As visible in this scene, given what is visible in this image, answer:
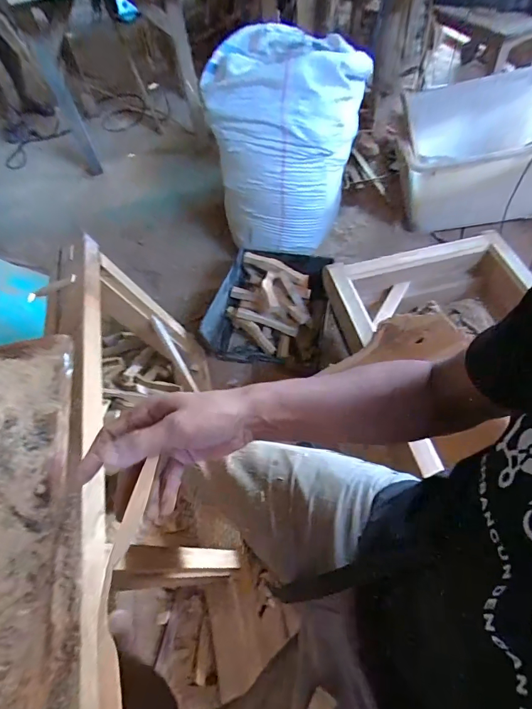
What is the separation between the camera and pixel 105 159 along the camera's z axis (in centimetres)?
185.1

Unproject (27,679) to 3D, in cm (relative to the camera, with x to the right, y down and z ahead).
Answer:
(-19.2, 26.2, 30.8)

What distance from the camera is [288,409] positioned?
1.278ft

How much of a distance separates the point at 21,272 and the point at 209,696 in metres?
1.291

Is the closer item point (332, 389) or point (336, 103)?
point (332, 389)

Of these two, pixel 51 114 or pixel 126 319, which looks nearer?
pixel 126 319

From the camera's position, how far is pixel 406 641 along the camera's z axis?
40.3 centimetres

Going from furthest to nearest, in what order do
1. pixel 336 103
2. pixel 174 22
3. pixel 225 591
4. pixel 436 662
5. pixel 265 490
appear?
pixel 174 22 > pixel 336 103 > pixel 225 591 > pixel 265 490 > pixel 436 662

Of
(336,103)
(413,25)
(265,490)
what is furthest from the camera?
(413,25)

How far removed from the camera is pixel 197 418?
33.6 cm

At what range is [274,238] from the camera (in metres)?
1.453

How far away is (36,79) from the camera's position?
1.624 meters

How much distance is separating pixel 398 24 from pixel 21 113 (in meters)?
1.891

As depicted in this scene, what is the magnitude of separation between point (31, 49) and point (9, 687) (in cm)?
205.6

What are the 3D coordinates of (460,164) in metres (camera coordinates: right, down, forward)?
(0.626, -0.610, 1.227)

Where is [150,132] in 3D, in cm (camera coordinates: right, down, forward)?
(-68.9, -132.3, 227.0)

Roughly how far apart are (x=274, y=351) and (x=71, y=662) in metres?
1.019

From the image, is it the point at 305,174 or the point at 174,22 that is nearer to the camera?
the point at 305,174

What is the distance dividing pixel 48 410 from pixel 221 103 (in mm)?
1098

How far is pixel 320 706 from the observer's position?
435 millimetres

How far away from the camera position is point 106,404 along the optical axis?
115.5 centimetres

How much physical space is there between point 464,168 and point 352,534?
1251 mm

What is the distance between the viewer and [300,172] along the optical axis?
4.055ft
